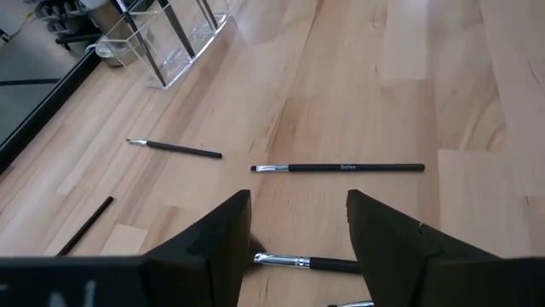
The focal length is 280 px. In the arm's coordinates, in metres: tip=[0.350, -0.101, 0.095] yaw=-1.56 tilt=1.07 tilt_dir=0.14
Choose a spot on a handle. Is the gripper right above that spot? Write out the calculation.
Handle: at (320, 263)
Where the gripper would land: (327, 279)
Error right in the image ≈ -0.003 m
Error up in the image ≈ 0.010 m
Image right, in the arm's axes = (cos(yaw), sin(yaw)) = (cos(-1.56), sin(-1.56)) = (0.011, -1.000)
Image up, in the arm's axes = (-sin(yaw), cos(yaw)) = (1.000, 0.011)
Move = error right × image right + error up × image up = -0.003 × (0.011, -1.000) + 0.010 × (1.000, 0.011) = (0.010, 0.003) m
Target = tip + move = (0.350, -0.101) + (0.010, 0.003) = (0.360, -0.098) m
Length of the move = √(0.010² + 0.003²) = 0.010 m
Lined up (within 0.02 m)? 0.010 < 0.02, so yes
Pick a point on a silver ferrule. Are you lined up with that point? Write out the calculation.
Silver ferrule: at (264, 258)
Where the gripper would land: (327, 279)
Error right in the image ≈ -0.044 m
Error up in the image ≈ 0.018 m
Image right, in the arm's axes = (cos(yaw), sin(yaw)) = (cos(-1.56), sin(-1.56)) = (0.011, -1.000)
Image up, in the arm's axes = (-sin(yaw), cos(yaw)) = (1.000, 0.011)
Move = error right × image right + error up × image up = -0.044 × (0.011, -1.000) + 0.018 × (1.000, 0.011) = (0.018, 0.044) m
Target = tip + move = (0.350, -0.101) + (0.018, 0.044) = (0.368, -0.057) m
Length of the move = √(0.018² + 0.044²) = 0.048 m
Lined up (within 0.02 m)? 0.048 ≥ 0.02, so no
